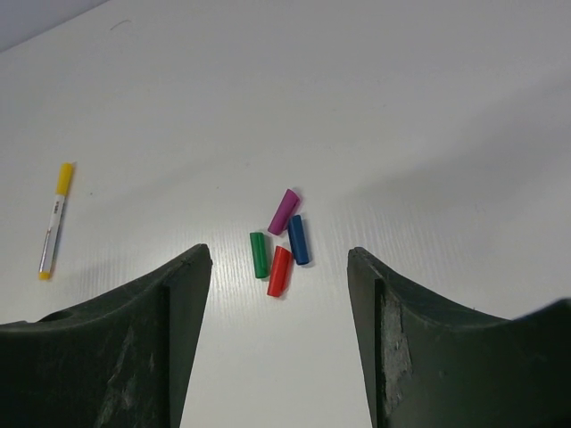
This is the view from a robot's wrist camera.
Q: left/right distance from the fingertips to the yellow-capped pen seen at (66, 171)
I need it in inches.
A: left 10.6in
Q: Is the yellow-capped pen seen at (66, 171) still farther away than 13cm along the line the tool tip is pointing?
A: yes
